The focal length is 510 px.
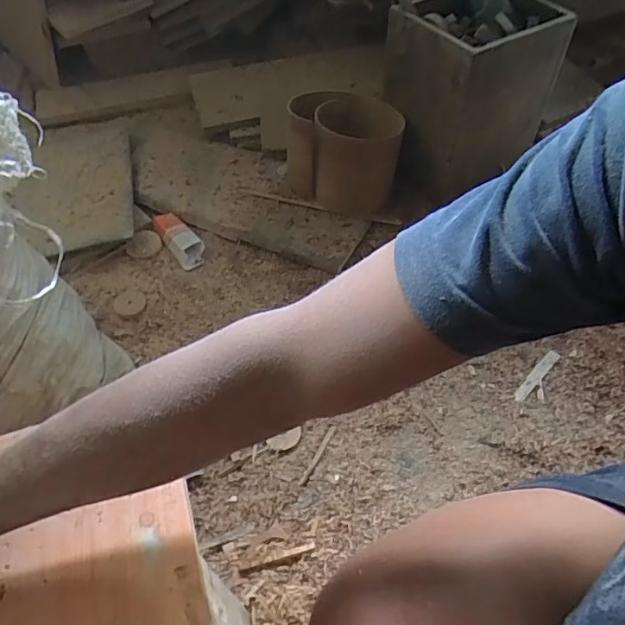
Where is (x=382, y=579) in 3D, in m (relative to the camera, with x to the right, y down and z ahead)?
(0.043, 0.163, 0.313)

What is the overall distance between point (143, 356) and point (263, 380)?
57.8 centimetres

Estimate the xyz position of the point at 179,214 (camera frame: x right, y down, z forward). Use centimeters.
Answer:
(-25.1, -18.4, 96.7)

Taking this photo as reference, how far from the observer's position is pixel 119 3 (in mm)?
1179

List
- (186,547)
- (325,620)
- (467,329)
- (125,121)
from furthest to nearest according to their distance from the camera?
(125,121), (186,547), (325,620), (467,329)

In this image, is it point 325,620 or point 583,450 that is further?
point 583,450

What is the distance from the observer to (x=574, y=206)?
22.2cm

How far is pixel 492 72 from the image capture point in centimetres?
79.1

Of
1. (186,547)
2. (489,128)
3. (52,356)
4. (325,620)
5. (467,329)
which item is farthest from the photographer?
(489,128)

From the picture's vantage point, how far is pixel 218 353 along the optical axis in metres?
0.285

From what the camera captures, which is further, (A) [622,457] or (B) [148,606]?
(A) [622,457]

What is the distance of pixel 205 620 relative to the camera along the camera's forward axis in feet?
1.123

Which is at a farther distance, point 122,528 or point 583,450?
point 583,450

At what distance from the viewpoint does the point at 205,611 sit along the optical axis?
346 mm

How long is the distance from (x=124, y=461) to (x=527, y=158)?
270 millimetres

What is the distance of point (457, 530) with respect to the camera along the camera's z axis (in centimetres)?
34.8

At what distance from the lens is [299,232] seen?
92.0cm

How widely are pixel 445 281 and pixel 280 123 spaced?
0.897 metres

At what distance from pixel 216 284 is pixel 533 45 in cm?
63.8

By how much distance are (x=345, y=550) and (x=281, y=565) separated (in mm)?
82

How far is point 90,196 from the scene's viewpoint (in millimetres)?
984

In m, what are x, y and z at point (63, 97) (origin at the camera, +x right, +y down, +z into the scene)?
(-0.598, -0.517, 1.233)

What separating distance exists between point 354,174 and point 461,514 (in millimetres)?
678
